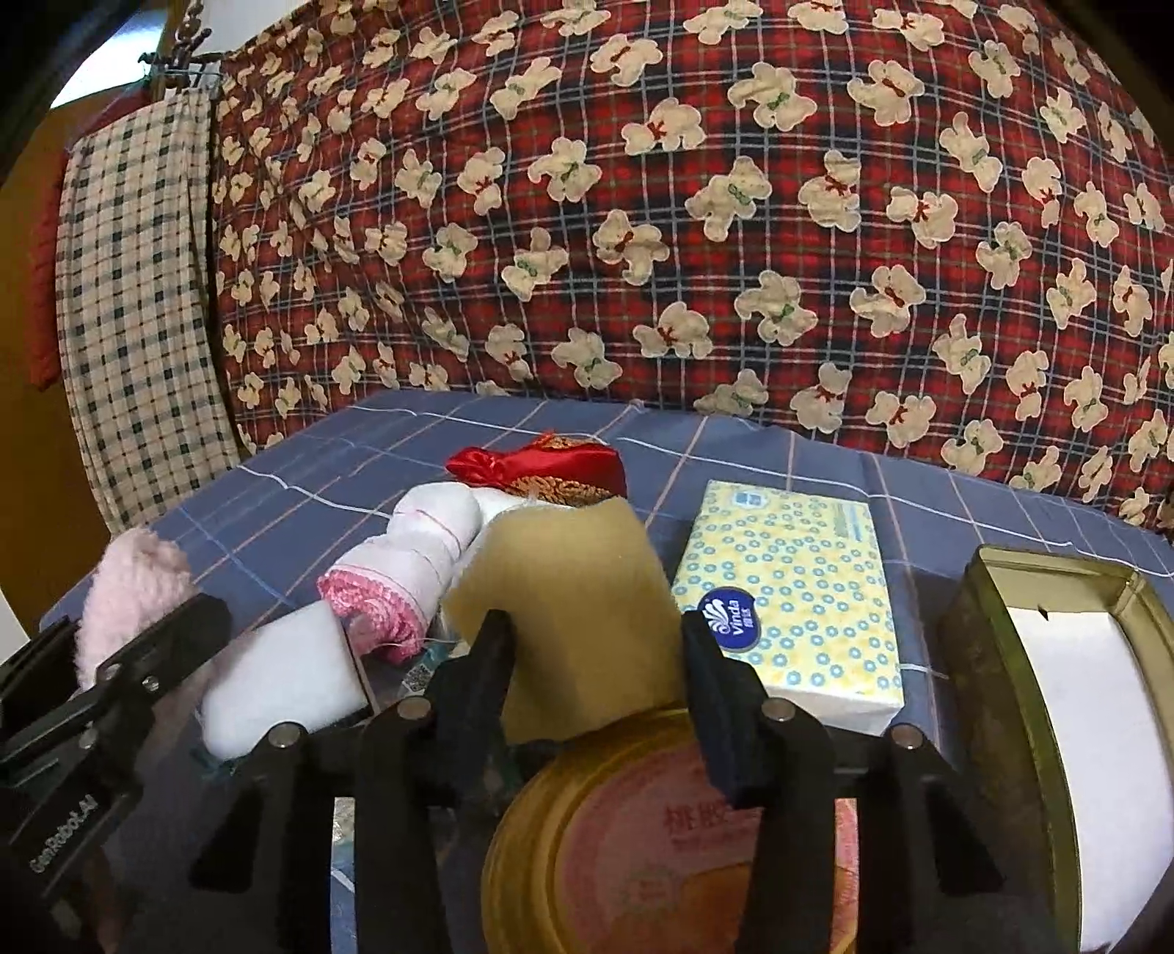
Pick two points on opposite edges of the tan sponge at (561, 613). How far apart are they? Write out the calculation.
Actual span ≈ 5.8 cm
Edge pixels: (529, 505), (596, 730)
Span in pixels = √((596 − 529)² + (730 − 505)²) = 235 px
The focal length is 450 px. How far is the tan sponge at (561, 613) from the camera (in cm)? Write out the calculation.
Distance from the camera = focal length × actual span ÷ span in pixels = 450 × 5.8 ÷ 235 = 11.1 cm
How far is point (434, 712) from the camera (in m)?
0.075
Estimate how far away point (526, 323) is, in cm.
45.5
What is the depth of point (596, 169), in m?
0.330
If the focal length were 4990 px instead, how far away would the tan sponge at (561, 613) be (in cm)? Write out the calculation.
Distance from the camera = focal length × actual span ÷ span in pixels = 4990 × 5.8 ÷ 235 = 123.2 cm
